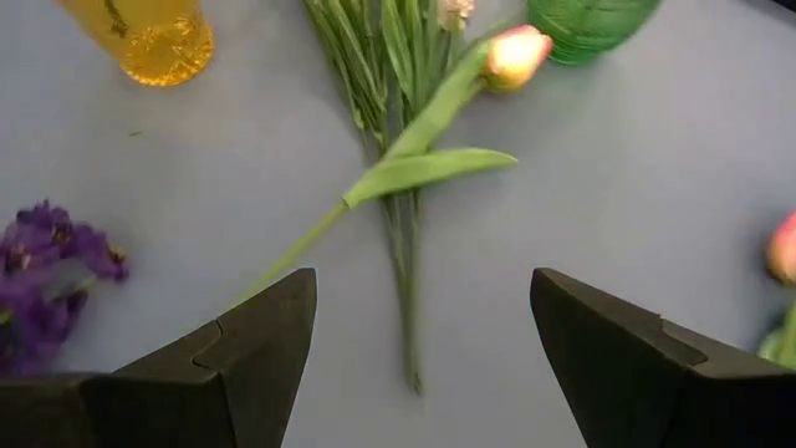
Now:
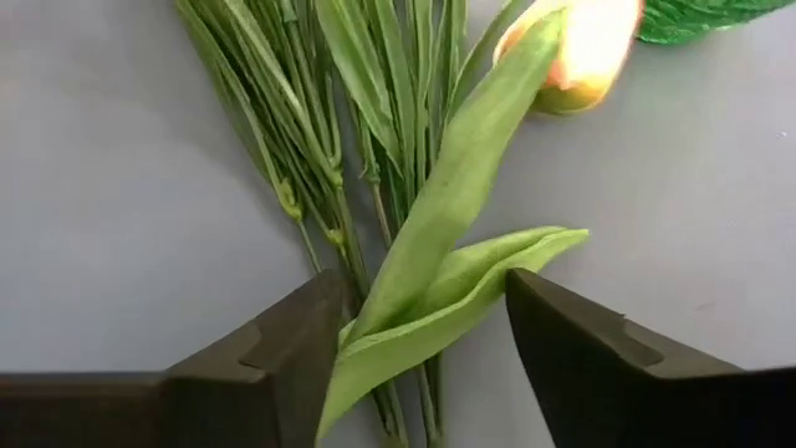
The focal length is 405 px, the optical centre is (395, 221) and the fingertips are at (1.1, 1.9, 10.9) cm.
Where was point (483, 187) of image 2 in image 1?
[450, 114]
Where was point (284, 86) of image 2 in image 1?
[363, 64]
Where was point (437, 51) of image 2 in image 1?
[442, 54]
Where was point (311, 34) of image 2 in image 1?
[379, 43]
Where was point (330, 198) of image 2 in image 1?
[378, 118]
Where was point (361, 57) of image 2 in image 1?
[403, 54]
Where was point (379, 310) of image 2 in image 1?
[393, 155]
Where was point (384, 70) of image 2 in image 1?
[412, 60]
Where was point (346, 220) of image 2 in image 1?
[386, 131]
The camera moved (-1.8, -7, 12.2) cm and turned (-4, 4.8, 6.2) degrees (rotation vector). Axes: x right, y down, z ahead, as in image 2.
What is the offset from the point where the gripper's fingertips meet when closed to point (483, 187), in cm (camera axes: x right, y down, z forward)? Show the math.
Same point in image 1: (450, 114)
Lens distortion: small
Without the rotation = (450, 114) rotated by (4, -4.8, -6.2) degrees = (403, 80)
Shift in y = 80 - 187 = -107 px
Pixels from centre = 80 - 221 = -141 px
Depth = (focal length · move down - pixels from centre · move ahead) / shift = (405 · (-7) - (-141) · 12.2) / (-107) = (-2835 - (-1720.2)) / (-107) = -1114.8 / (-107) = 10.4 cm
Right of the camera = (x - centre x) · depth / focal length = (483 - 395) · 10.4 / 405 = 2.3 cm
Down from the camera = (y - centre y) · depth / focal length = (187 - 221) · 10.4 / 405 = -0.9 cm
From the fingertips = (right, down, depth) - fingertips = (2.3, -0.9, 10.4) - (1.1, 1.9, 10.9) = (1.2, -2.8, -0.5) cm
Between the fingers? no
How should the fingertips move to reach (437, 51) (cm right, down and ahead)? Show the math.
Same point in image 1: (442, 54)
Lens distortion: small
Without the rotation = (442, 54) rotated by (4, -4.8, -6.2) degrees = (389, 18)
Shift in x = 389 - 437 = -48 px
Pixels from centre = 389 - 395 = -6 px
Depth = (focal length · move right - pixels from centre · move ahead) / shift = (405 · (-1.8) - (-6) · 12.2) / (-48) = (-729 - (-73.2)) / (-48) = -655.8 / (-48) = 13.7 cm
Right of the camera = (x - centre x) · depth / focal length = (437 - 395) · 13.7 / 405 = 1.4 cm
Down from the camera = (y - centre y) · depth / focal length = (51 - 221) · 13.7 / 405 = -5.8 cm
From the fingertips = (right, down, depth) - fingertips = (1.4, -5.8, 13.7) - (1.1, 1.9, 10.9) = (0.3, -7.7, 2.8) cm
Between the fingers? no
